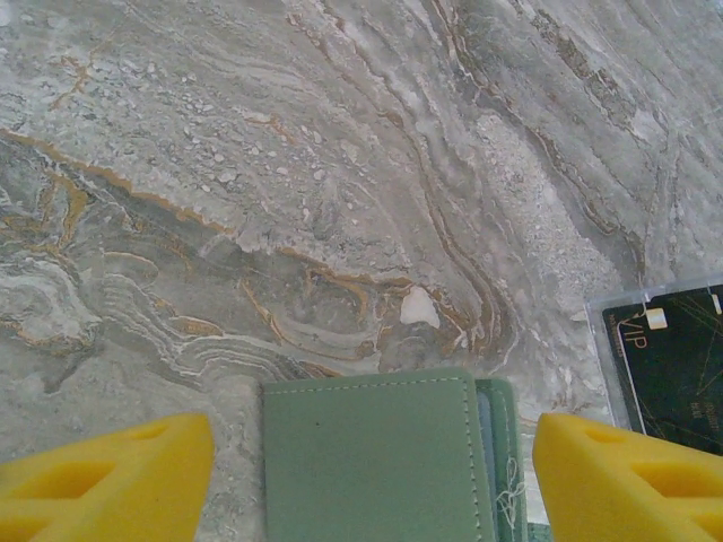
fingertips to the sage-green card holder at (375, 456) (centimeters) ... 4
